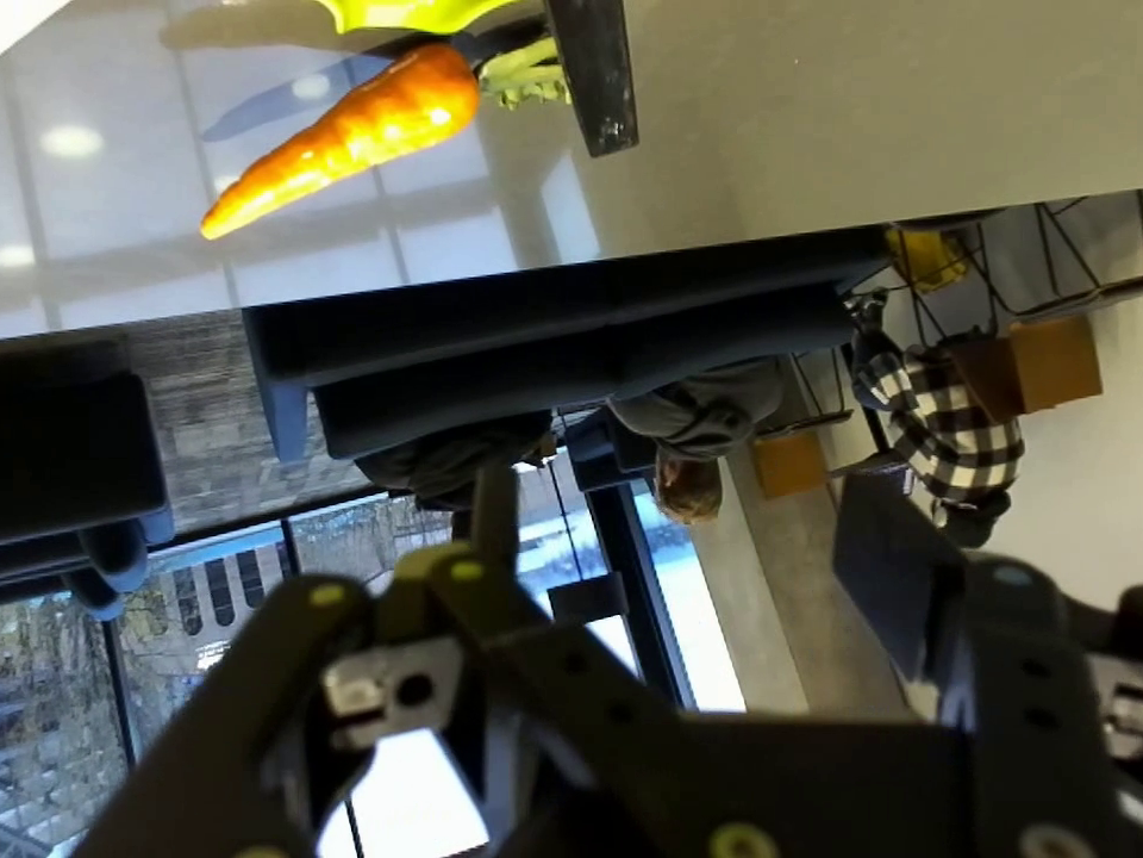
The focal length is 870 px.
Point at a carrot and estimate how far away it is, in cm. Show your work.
Location: (408, 109)
Edges: (215, 201), (473, 72)
Apparent span = √((473 − 215)² + (201 − 72)²) = 288 px
Real span ≈ 12.7 cm
Distance from the camera = focal length × real span / apparent span = 870 × 12.7 / 288 = 38.4 cm
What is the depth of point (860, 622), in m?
4.838
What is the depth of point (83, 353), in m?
2.979
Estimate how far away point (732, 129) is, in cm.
56.6
